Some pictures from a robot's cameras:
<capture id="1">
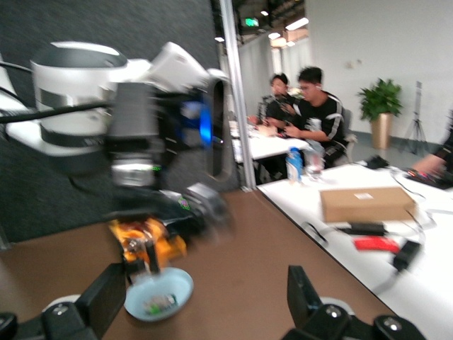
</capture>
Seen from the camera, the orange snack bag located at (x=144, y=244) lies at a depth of 7.4 inches.
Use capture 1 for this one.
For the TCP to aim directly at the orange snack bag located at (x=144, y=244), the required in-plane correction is 1.8 inches left and 0.3 inches up.
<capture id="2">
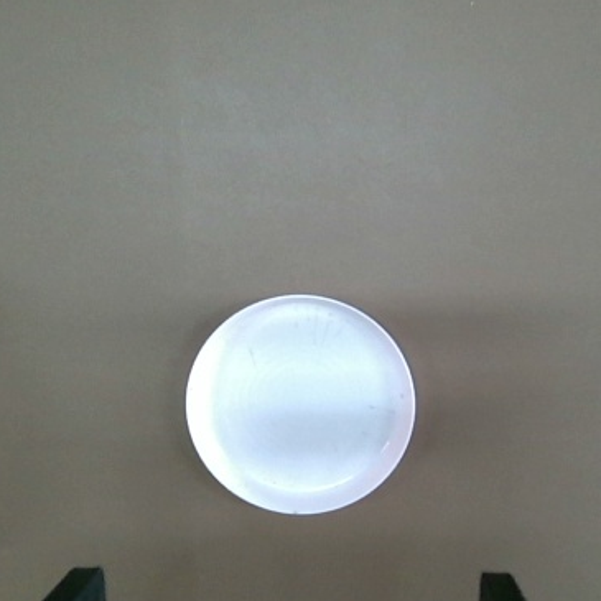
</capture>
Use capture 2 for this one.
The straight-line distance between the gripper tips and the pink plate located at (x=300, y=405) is 14.5 inches.
